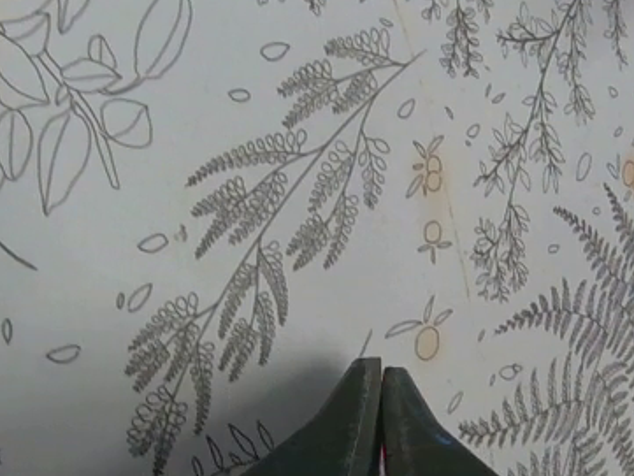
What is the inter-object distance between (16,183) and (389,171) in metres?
0.080

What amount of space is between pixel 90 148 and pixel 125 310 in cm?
2.9

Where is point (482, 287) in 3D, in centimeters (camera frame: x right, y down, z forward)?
(4.4, 1.3, 18.1)

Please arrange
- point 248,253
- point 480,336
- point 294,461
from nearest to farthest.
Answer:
1. point 294,461
2. point 248,253
3. point 480,336

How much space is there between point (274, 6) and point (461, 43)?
0.181 feet

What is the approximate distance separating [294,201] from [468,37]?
0.229 ft

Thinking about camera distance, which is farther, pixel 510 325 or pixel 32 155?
pixel 510 325

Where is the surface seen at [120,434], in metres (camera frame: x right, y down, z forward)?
(-0.035, 0.036, 0.125)

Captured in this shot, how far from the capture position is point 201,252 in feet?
0.445

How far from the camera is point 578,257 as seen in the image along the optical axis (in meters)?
0.207

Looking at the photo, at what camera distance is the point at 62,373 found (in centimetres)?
12.0

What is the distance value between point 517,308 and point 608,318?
0.047 meters

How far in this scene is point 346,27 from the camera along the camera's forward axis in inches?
6.19

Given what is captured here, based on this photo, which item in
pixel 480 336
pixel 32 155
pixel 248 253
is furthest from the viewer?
pixel 480 336

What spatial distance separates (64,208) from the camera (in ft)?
0.400

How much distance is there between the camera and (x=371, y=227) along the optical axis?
0.524 ft

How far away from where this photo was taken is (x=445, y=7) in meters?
0.175

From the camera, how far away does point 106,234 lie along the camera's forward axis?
125 millimetres

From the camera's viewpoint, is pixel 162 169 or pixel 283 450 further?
pixel 162 169

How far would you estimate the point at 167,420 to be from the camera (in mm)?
130

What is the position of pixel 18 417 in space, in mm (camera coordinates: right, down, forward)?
(-49, 30, 116)

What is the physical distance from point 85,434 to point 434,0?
127 mm
